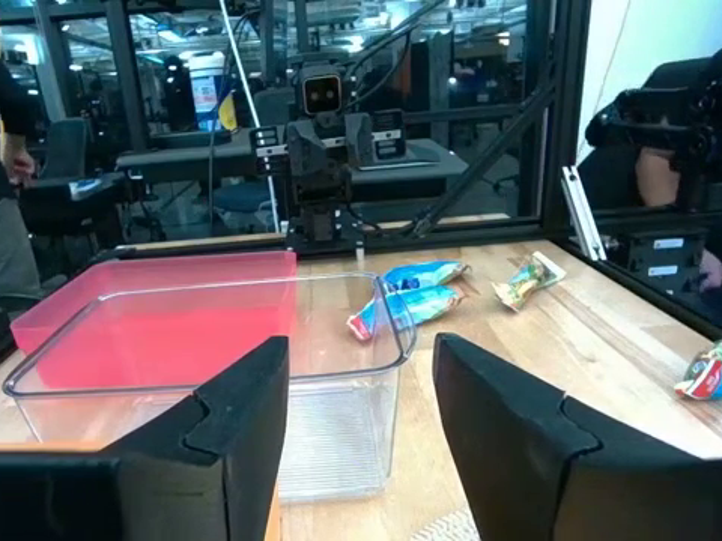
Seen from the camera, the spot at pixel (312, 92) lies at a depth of 55.6 centimeters.
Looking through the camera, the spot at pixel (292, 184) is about 58.2 centimeters away.
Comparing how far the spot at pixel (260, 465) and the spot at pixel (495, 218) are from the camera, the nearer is the spot at pixel (260, 465).
